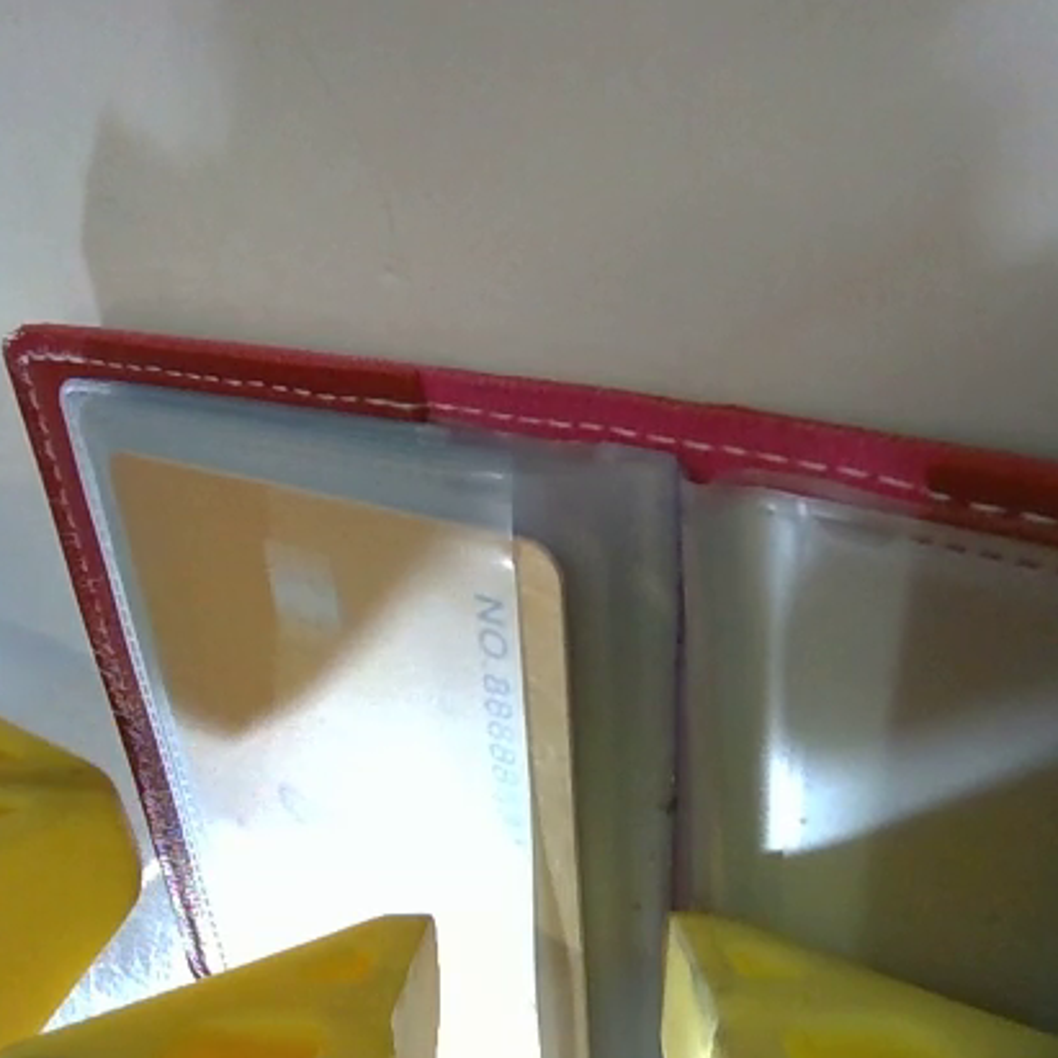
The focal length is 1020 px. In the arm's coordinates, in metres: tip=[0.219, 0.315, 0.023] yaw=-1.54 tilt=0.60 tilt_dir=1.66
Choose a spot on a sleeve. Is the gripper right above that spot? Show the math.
Sleeve: at (601, 655)
Where the gripper would land: (552, 964)
Error right in the image ≈ 0.003 m
Error up in the image ≈ 0.035 m
Image right, in the arm's axes = (cos(yaw), sin(yaw)) = (cos(-1.54), sin(-1.54)) = (0.031, -1.000)
Image up, in the arm's axes = (-sin(yaw), cos(yaw)) = (1.000, 0.031)
Move = error right × image right + error up × image up = 0.003 × (0.031, -1.000) + 0.035 × (1.000, 0.031) = (0.035, -0.002) m
Goal = tip + move = (0.219, 0.315) + (0.035, -0.002) = (0.254, 0.313) m
Distance to move = √(0.035² + (-0.002)²) = 0.035 m
Lined up (within 0.02 m)? 0.035 ≥ 0.02, so no
